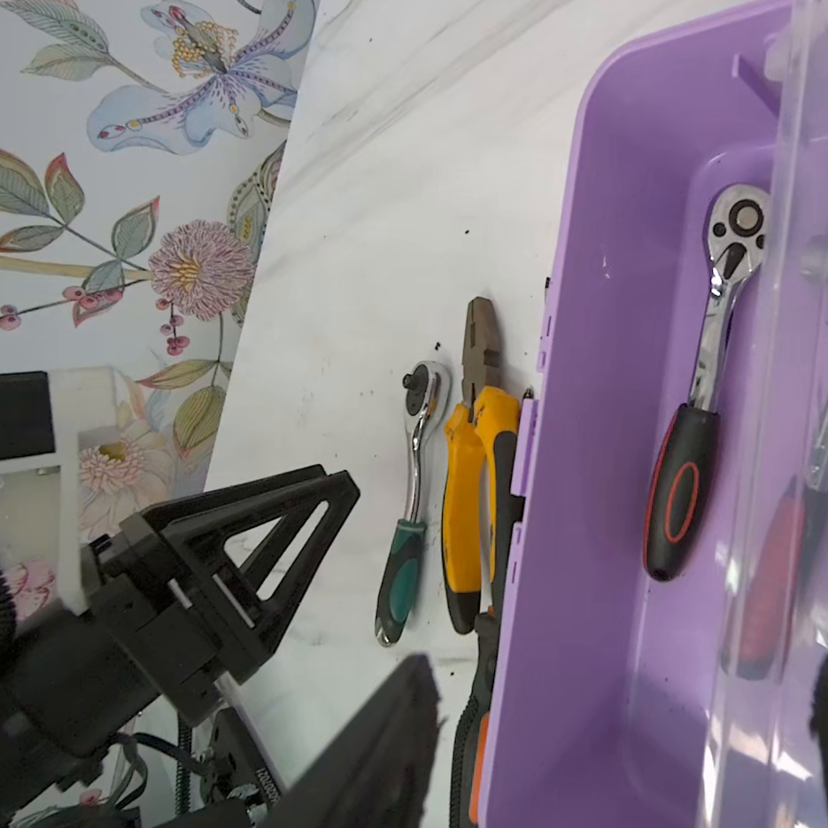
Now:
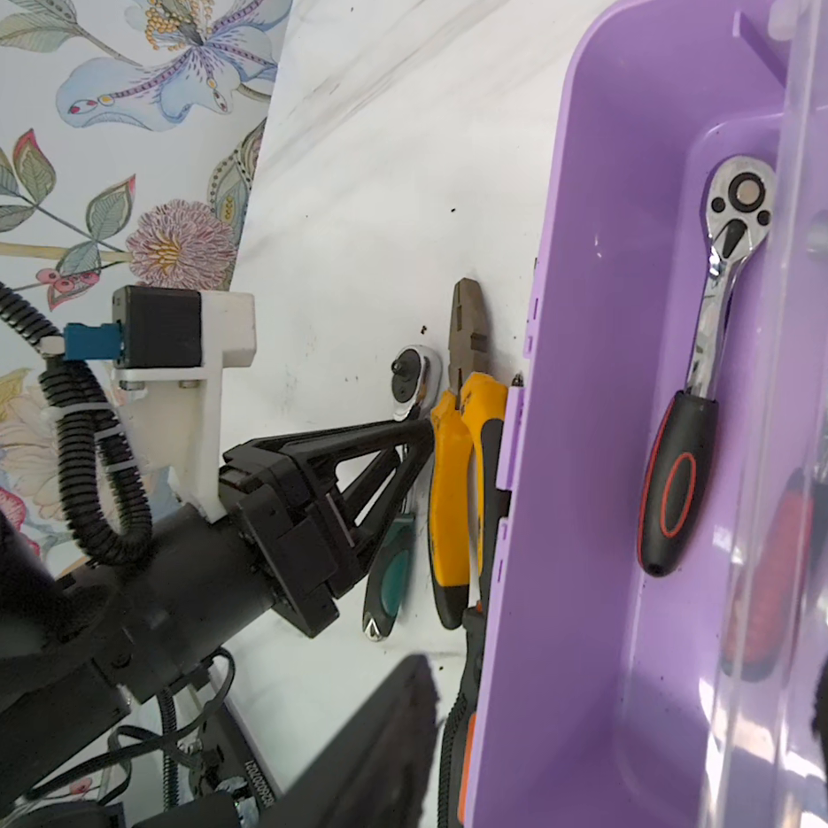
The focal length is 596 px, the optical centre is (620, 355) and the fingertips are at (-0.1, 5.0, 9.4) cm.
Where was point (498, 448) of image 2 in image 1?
[512, 458]
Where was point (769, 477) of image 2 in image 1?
[763, 486]
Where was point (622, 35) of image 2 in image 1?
[628, 76]
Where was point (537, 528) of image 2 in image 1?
[548, 534]
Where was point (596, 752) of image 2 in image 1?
[602, 752]
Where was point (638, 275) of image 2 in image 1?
[644, 295]
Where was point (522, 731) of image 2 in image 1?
[532, 732]
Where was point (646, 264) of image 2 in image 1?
[651, 284]
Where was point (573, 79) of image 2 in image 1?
[583, 117]
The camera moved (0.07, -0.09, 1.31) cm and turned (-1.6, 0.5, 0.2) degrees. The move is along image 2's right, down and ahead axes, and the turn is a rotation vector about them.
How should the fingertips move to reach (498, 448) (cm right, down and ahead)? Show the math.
Same point in image 1: (512, 458)
Lens distortion: small
Corrected for the turn = (512, 458) rotated by (1.6, -0.5, -0.2) degrees = (507, 441)
Disparity in x = 507 - 498 = 9 px, too small to triangulate
Estimated depth ≈ 27.6 cm
Right of the camera ≈ -5.6 cm
Down from the camera ≈ 4.0 cm
Offset = (right, down, depth) - fingertips = (-5.6, 4.0, 27.6) - (-0.1, 5.0, 9.4) = (-5.5, -1.0, 18.2) cm
Between the fingers? no
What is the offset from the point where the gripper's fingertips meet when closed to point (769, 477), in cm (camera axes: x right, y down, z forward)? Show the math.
Same point in image 1: (763, 486)
Lens distortion: small
Corrected for the turn = (763, 486) rotated by (1.6, -0.5, -0.2) degrees = (757, 468)
Disparity in x = 757 - 769 = -12 px
Pixels from centre = 757 - 620 = 137 px
Depth = (focal length · move right - pixels from centre · move ahead) / disparity = (596 · 0.07 - 137 · 1.31) / (-12) = (41.72 - 179.47) / (-12) = -137.75 / (-12) = 11.5 cm
Right of the camera = (x - centre x) · depth / focal length = (769 - 620) · 11.5 / 596 = 2.9 cm
Down from the camera = (y - centre y) · depth / focal length = (477 - 355) · 11.5 / 596 = 2.4 cm
Offset = (right, down, depth) - fingertips = (2.9, 2.4, 11.5) - (-0.1, 5.0, 9.4) = (3.0, -2.6, 2.1) cm
Between the fingers? no
